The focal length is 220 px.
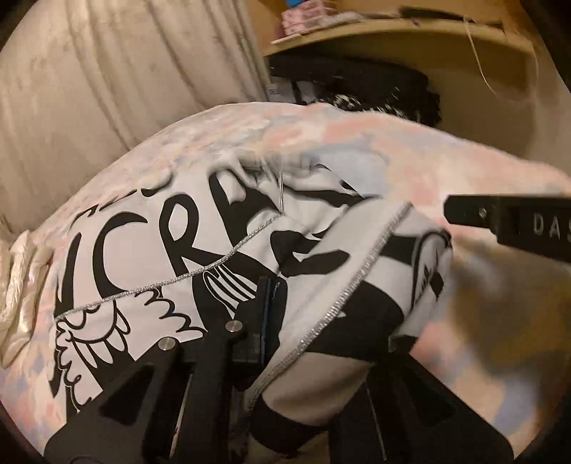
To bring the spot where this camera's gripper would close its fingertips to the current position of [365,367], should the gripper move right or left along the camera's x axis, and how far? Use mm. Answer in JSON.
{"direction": "right", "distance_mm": 32}

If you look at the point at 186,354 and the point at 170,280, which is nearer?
the point at 186,354

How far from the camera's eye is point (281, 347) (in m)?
0.077

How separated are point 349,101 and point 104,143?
4.381 ft

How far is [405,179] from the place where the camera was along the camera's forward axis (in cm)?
21.9

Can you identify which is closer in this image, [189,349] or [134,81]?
[189,349]

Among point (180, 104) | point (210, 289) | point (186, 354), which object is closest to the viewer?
point (186, 354)

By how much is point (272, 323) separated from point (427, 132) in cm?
38.0

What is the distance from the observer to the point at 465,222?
0.078 meters

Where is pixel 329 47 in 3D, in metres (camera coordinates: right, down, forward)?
(0.265, -0.983, 0.902)

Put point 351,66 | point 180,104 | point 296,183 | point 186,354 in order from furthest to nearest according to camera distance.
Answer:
point 180,104 → point 351,66 → point 296,183 → point 186,354

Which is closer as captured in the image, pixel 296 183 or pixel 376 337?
pixel 376 337

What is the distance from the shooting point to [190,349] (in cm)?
7.1

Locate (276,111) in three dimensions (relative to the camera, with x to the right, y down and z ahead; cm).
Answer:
(-1.3, -31.7, 55.7)

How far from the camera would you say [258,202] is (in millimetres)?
185

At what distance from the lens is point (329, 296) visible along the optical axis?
87 mm

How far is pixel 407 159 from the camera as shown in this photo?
9.85 inches

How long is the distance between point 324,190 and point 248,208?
0.070m

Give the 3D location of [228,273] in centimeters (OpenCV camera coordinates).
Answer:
(-3.6, 3.2, 14.8)

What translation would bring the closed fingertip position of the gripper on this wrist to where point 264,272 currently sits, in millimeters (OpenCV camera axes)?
(-11, -4, 18)

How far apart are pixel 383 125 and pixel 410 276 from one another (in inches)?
13.64

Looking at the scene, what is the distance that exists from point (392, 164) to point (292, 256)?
189 mm

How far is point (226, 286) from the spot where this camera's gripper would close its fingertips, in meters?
0.039

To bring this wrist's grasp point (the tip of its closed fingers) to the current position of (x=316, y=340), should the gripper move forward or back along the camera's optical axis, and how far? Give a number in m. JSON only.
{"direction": "back", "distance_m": 0.056}

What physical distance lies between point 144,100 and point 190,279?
4.340ft

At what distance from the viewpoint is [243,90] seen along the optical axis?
1149 millimetres

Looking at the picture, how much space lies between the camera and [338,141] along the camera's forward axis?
12.72 inches
